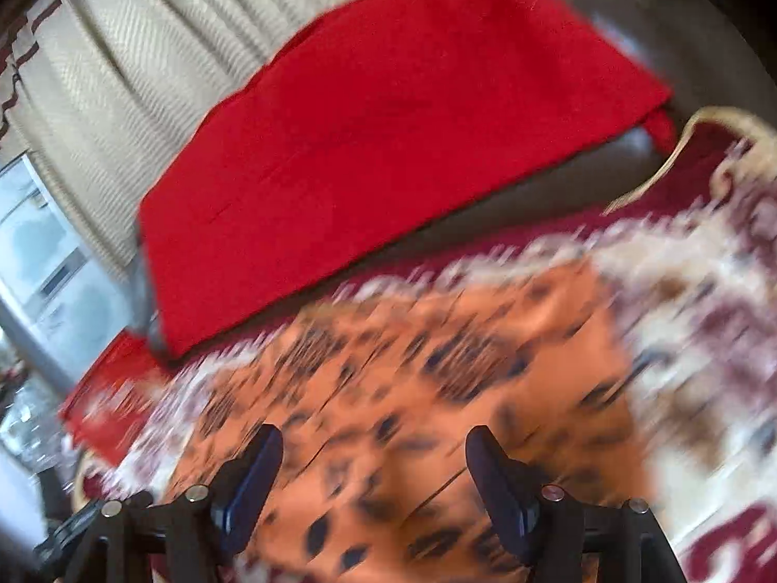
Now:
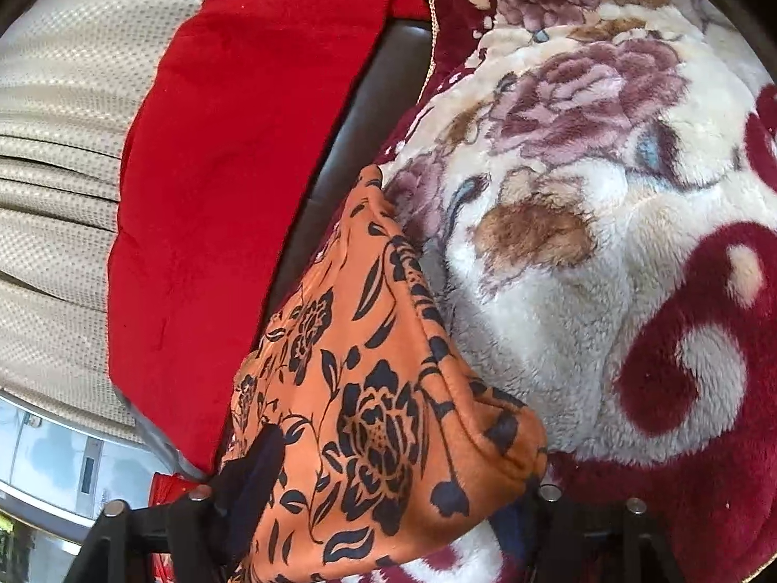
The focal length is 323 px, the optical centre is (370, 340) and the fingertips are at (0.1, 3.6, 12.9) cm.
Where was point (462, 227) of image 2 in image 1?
[646, 382]
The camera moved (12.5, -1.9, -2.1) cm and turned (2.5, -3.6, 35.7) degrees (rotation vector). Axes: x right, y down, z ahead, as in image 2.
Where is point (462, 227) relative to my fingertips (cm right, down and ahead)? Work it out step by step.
In image 1: (646, 382)
Lens distortion: too large to triangulate
Estimated depth ≈ 16.9 cm
Right of the camera ≈ 5.2 cm
Down from the camera ≈ -6.4 cm
Offset = (right, down, depth) − fingertips = (5.2, -6.4, 16.9) − (0.1, 3.6, 12.9) = (5.1, -10.0, 4.0) cm
Is that point where the fingertips would close? no
